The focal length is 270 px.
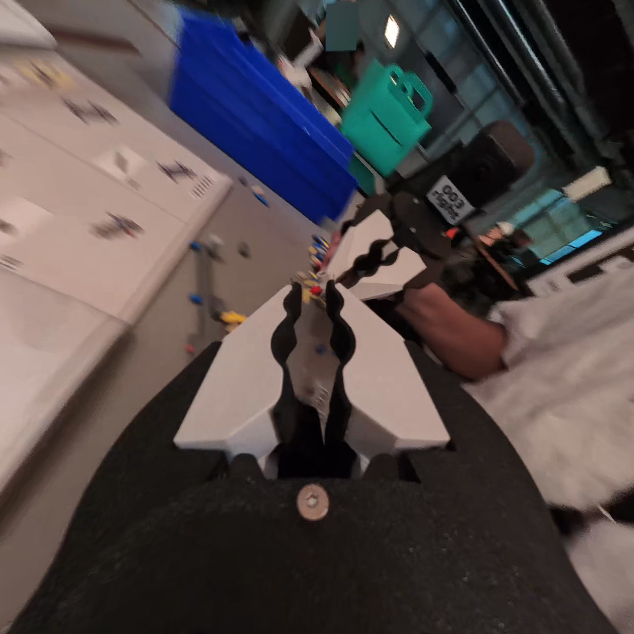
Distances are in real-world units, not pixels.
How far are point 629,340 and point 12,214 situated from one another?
524 mm

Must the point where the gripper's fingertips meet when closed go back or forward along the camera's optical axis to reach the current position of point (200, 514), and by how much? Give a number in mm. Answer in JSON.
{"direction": "back", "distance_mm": 105}

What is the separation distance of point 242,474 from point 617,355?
377mm

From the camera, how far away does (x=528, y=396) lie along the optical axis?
0.292m

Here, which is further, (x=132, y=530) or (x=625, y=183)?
(x=625, y=183)

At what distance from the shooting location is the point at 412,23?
481.6cm

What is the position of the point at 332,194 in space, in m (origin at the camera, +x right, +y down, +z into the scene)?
(0.024, -0.196, 0.426)

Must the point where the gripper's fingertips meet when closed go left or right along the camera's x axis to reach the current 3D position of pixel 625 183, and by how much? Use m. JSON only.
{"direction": "right", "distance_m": 5.023}

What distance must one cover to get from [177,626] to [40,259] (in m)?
0.217

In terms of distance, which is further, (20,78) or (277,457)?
(20,78)

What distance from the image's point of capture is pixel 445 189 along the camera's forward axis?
23.5 cm

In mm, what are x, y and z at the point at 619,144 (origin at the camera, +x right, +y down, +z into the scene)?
(4655, -2649, 4091)

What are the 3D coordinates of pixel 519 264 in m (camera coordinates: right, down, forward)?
(2.524, -0.653, 3.319)

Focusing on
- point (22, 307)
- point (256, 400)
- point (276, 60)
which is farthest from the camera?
point (276, 60)

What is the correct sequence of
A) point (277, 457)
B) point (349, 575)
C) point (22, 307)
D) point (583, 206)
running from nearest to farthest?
point (349, 575) < point (22, 307) < point (277, 457) < point (583, 206)

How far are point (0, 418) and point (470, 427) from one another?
0.591 ft

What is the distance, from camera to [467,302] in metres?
3.641

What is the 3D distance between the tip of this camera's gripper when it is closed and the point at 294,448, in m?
0.130

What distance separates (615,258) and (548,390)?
525mm

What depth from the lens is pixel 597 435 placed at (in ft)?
0.774

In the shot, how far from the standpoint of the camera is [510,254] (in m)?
3.205

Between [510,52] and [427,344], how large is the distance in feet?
21.569

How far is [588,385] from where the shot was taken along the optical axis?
263mm

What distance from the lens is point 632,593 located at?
17.7cm

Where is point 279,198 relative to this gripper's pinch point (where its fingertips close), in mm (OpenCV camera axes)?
(-62, -179, 284)

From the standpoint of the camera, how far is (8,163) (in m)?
0.186

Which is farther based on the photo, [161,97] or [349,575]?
[161,97]
